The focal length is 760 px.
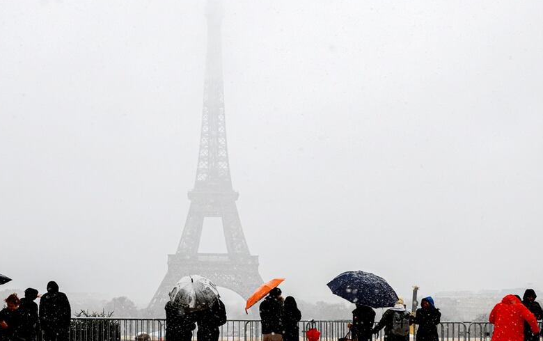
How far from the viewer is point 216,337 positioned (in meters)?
10.9

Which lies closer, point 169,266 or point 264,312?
point 264,312

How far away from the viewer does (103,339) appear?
1579 centimetres

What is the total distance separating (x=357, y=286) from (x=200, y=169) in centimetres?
6146

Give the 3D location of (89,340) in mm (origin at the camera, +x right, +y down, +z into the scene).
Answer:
(-3819, 3572, 15868)

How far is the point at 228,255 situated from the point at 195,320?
57.9 metres

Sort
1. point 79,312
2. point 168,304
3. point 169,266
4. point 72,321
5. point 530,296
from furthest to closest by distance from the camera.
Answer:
point 169,266 → point 79,312 → point 72,321 → point 530,296 → point 168,304

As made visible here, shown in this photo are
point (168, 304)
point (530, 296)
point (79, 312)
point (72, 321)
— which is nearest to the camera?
point (168, 304)

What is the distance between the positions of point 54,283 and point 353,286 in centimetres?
535

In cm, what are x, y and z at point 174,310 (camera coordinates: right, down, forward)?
(-137, 197, 1066)

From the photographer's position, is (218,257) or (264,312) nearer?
(264,312)

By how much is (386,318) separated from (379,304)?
690 mm

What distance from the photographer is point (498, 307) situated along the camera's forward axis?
11228mm

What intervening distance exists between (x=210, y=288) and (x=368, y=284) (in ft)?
8.47

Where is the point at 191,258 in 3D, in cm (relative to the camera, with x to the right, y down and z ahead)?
(-710, 785, 6743)

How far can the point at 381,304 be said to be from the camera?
11.6m

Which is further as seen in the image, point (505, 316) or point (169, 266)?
point (169, 266)

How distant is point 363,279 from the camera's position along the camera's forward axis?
11917mm

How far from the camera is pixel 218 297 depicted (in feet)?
35.7

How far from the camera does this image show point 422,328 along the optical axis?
13.5 m

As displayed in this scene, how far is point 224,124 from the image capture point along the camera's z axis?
244 ft

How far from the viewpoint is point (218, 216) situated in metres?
71.7

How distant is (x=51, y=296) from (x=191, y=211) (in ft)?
189
